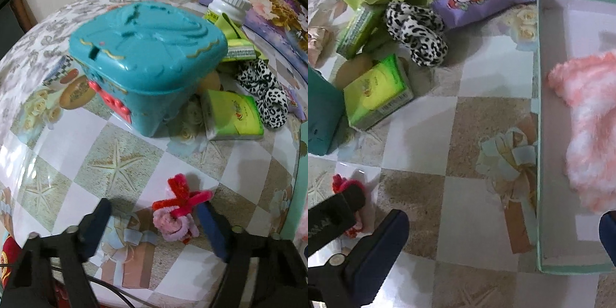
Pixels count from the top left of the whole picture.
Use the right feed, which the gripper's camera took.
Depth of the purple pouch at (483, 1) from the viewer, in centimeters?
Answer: 17.9 centimeters.
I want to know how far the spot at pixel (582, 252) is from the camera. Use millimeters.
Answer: 134 millimeters.
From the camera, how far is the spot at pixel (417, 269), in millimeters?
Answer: 165 millimeters.
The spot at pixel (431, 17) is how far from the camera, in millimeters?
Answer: 173 millimeters.
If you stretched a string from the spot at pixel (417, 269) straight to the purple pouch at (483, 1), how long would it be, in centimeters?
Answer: 23.9 centimeters.
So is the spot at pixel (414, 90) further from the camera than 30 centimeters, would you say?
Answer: No.
